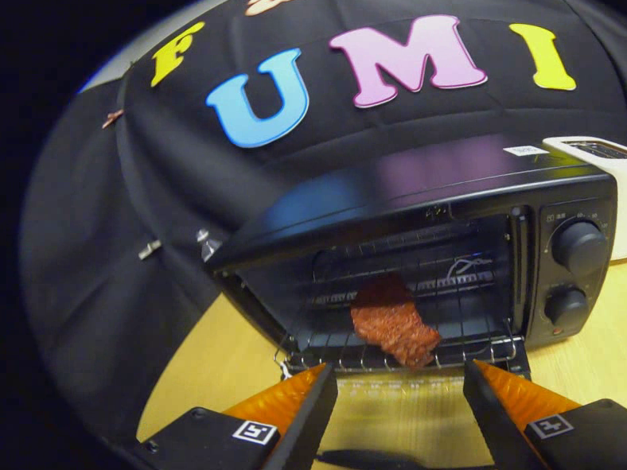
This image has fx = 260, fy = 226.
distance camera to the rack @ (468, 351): 165 mm
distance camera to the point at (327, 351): 252 mm
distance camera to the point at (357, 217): 151 mm
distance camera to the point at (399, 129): 598 mm
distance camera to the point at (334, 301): 317 mm
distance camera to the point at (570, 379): 104 mm
